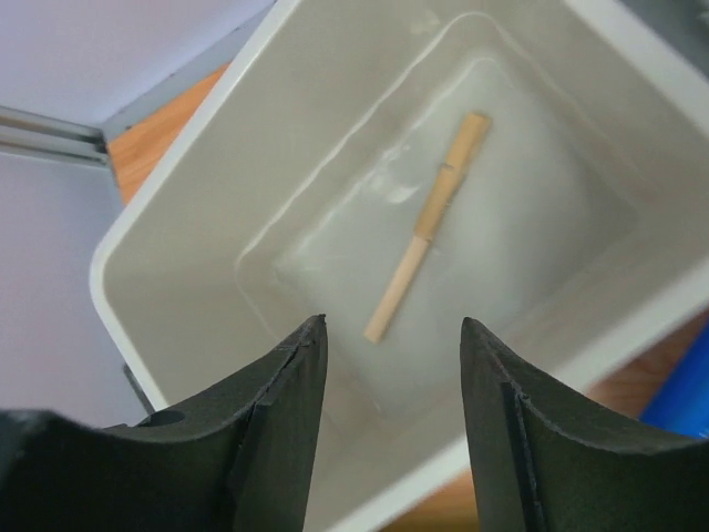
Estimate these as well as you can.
- viewer distance to the spot at (x=326, y=464): 310 mm
- the spot at (x=31, y=115) camera distance: 484 mm
- depth of the spot at (x=33, y=388): 424 mm
